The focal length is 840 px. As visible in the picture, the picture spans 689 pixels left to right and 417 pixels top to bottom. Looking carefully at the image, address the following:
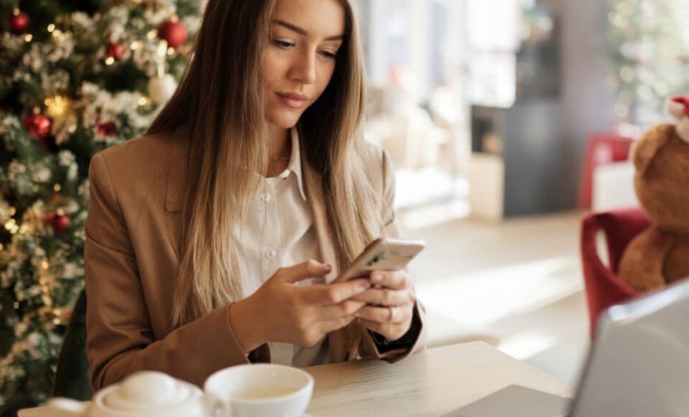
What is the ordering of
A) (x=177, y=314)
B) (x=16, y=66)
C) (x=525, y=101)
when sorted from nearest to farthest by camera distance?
(x=177, y=314)
(x=16, y=66)
(x=525, y=101)

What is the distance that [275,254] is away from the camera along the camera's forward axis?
4.84 ft

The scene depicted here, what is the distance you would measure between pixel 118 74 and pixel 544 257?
11.3 feet

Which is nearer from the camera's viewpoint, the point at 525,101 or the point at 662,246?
the point at 662,246

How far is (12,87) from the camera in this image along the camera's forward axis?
2.52 m

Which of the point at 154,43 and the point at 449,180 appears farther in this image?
the point at 449,180

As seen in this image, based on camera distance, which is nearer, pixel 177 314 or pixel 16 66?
pixel 177 314

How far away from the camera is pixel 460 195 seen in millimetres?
7788

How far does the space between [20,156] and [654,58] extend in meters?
5.27

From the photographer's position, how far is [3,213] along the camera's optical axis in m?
2.49

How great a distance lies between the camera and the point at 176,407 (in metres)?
0.81

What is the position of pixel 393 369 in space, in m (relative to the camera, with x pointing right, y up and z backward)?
(0.08, -0.25, -1.31)

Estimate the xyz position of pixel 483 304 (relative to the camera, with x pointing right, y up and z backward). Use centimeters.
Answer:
(72, -50, -438)

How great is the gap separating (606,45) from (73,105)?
5340 mm

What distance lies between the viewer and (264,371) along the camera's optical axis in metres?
0.96

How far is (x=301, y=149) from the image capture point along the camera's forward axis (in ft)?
5.22

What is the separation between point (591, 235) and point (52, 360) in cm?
170

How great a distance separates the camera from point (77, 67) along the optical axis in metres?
2.56

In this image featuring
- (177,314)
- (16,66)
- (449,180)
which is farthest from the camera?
(449,180)

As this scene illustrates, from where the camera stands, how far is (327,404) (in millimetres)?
1154

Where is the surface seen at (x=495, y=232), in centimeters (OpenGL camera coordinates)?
(112, -18, -621)

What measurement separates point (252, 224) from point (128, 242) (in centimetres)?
22

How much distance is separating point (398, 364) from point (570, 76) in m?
5.92
